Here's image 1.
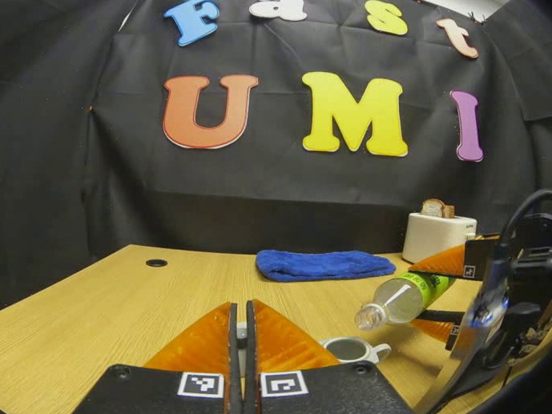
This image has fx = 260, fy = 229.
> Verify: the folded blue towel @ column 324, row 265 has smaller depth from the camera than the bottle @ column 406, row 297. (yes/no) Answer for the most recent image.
no
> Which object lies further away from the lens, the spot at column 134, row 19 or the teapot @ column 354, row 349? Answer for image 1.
the spot at column 134, row 19
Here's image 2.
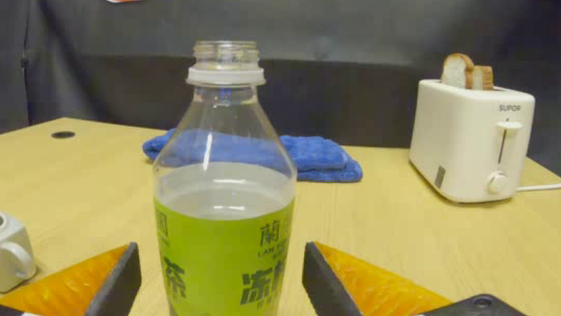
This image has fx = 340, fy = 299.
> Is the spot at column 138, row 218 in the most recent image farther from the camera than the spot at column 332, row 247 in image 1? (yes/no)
no
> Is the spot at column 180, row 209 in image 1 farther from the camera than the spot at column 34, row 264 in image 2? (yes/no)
yes
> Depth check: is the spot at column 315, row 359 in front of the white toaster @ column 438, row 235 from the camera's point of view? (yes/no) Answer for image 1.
yes
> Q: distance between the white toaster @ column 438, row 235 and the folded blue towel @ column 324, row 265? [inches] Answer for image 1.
approximately 12 inches
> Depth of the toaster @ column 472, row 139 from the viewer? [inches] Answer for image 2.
approximately 15 inches
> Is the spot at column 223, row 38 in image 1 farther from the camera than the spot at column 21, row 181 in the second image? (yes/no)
yes
